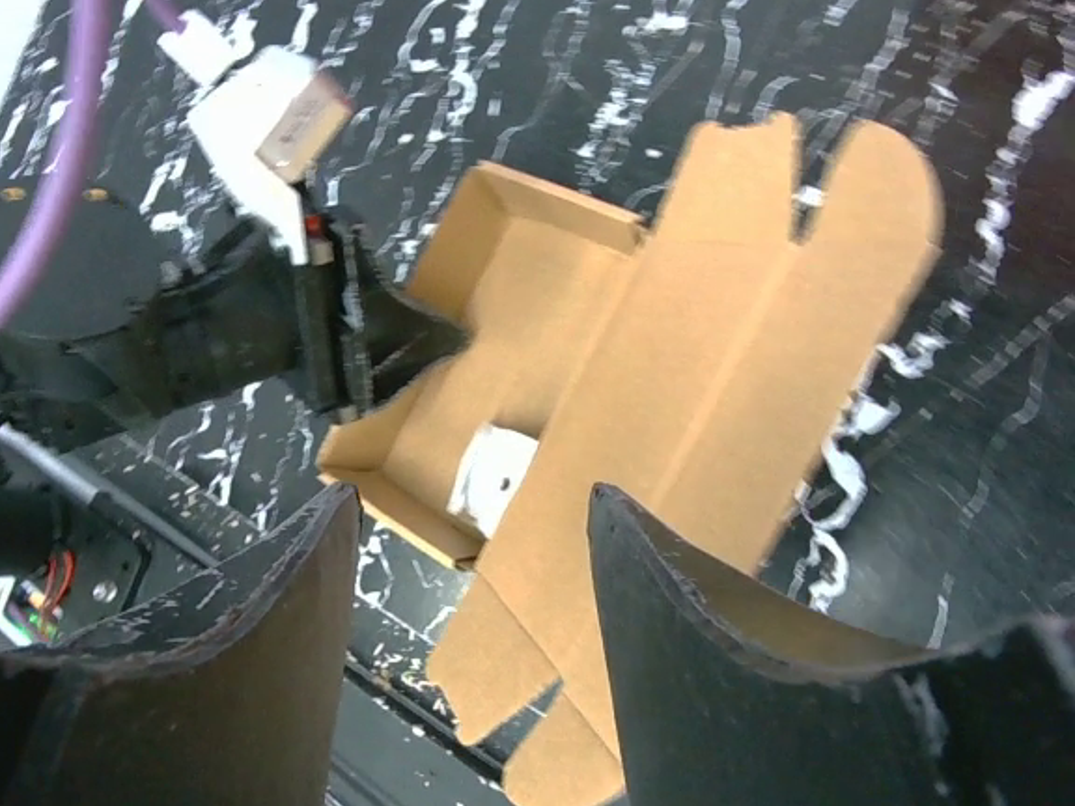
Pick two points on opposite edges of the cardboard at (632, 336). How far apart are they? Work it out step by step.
Actual size: about 25.4 cm
Endpoints: (435, 682), (751, 128)
Size in pixels = sqrt((751 - 435)^2 + (682 - 128)^2) = 638 px
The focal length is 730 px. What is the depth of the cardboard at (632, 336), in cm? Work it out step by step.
Depth = focal length * actual size / size in pixels = 730 * 25.4 / 638 = 29.1 cm
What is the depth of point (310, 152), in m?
0.276
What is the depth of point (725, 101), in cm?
37.4
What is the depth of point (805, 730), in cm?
5.3
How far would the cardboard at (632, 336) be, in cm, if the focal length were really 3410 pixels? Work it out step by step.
Depth = focal length * actual size / size in pixels = 3410 * 25.4 / 638 = 135.8 cm
